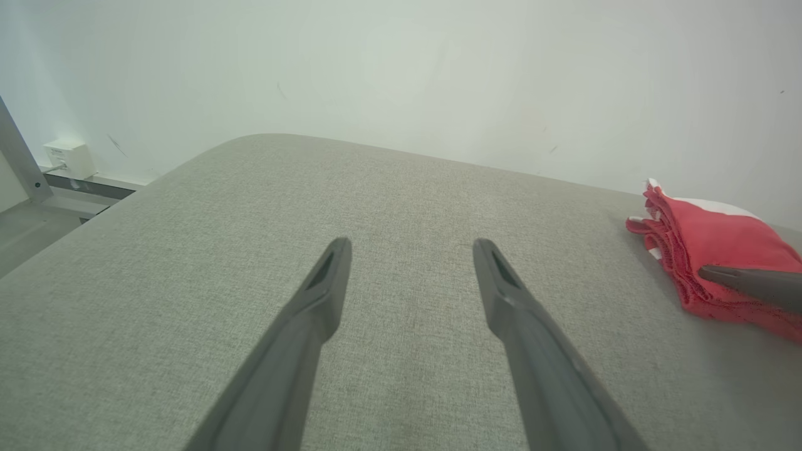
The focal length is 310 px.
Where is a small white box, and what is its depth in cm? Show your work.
Location: (67, 152)
Edges: (63, 141), (78, 179)
Apparent span = sqrt((78 - 63)^2 + (179 - 141)^2) = 41 px
True span ≈ 10.3 cm
Depth = focal length * true span / apparent span = 310 * 10.3 / 41 = 77.9 cm
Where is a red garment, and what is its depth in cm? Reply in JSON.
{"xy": [700, 232], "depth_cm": 25.3}
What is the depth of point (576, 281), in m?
0.258
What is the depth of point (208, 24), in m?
0.577
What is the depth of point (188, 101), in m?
0.664
